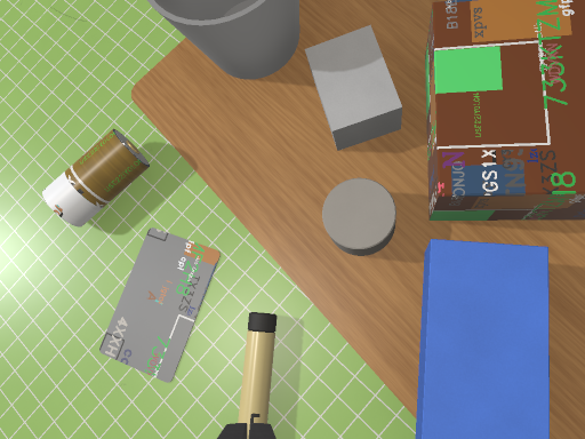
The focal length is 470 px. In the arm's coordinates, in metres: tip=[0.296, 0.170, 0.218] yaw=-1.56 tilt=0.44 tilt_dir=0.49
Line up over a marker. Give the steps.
Marker: pixel (257, 368)
Spot straight below the gripper: (319, 380)
Offset right in the picture ~ -0.033 m
Offset up in the picture ~ 0.007 m
Picture right, in the arm's axes = (cos(yaw), sin(yaw)) = (cos(-1.56), sin(-1.56)) = (0.011, -1.000)
Picture up, in the arm's axes = (-sin(yaw), cos(yaw)) = (1.000, 0.011)
Move = offset right * picture right + offset up * picture up = -0.033 * (0.011, -1.000) + 0.007 * (1.000, 0.011) = (0.007, 0.033) m
Target = tip + move = (0.296, 0.170) + (0.007, 0.033) = (0.303, 0.203) m
Distance to move = sqrt(0.007**2 + 0.033**2) = 0.034 m
Already lined up (within 0.02 m)? 0.034 >= 0.02, so no
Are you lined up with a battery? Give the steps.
Battery: pixel (95, 178)
Spot straight below the gripper: (319, 380)
Offset right in the picture ~ -0.137 m
Offset up in the picture ~ 0.120 m
Picture right, in the arm's axes = (cos(yaw), sin(yaw)) = (cos(-1.56), sin(-1.56)) = (0.011, -1.000)
Picture up, in the arm's axes = (-sin(yaw), cos(yaw)) = (1.000, 0.011)
Move = offset right * picture right + offset up * picture up = -0.137 * (0.011, -1.000) + 0.120 * (1.000, 0.011) = (0.118, 0.138) m
Target = tip + move = (0.296, 0.170) + (0.118, 0.138) = (0.414, 0.308) m
Distance to move = sqrt(0.118**2 + 0.138**2) = 0.182 m
Lined up (within 0.02 m)? 0.182 >= 0.02, so no
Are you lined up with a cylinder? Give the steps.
Cylinder: pixel (360, 216)
Spot straight below the gripper: (319, 380)
Offset right in the picture ~ 0.028 m
Offset up in the picture ~ 0.090 m
Picture right, in the arm's axes = (cos(yaw), sin(yaw)) = (cos(-1.56), sin(-1.56)) = (0.011, -1.000)
Picture up, in the arm's axes = (-sin(yaw), cos(yaw)) = (1.000, 0.011)
Move = offset right * picture right + offset up * picture up = 0.028 * (0.011, -1.000) + 0.090 * (1.000, 0.011) = (0.090, -0.027) m
Target = tip + move = (0.296, 0.170) + (0.090, -0.027) = (0.386, 0.143) m
Distance to move = sqrt(0.090**2 + (-0.027)**2) = 0.094 m
Lined up (within 0.02 m)? 0.094 >= 0.02, so no
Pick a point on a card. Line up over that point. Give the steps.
Card: pixel (160, 304)
Spot straight below the gripper: (319, 380)
Offset right in the picture ~ -0.102 m
Offset up in the picture ~ 0.044 m
Picture right, in the arm's axes = (cos(yaw), sin(yaw)) = (cos(-1.56), sin(-1.56)) = (0.011, -1.000)
Picture up, in the arm's axes = (-sin(yaw), cos(yaw)) = (1.000, 0.011)
Move = offset right * picture right + offset up * picture up = -0.102 * (0.011, -1.000) + 0.044 * (1.000, 0.011) = (0.043, 0.102) m
Target = tip + move = (0.296, 0.170) + (0.043, 0.102) = (0.339, 0.272) m
Distance to move = sqrt(0.043**2 + 0.102**2) = 0.111 m
Already lined up (within 0.02 m)? 0.111 >= 0.02, so no
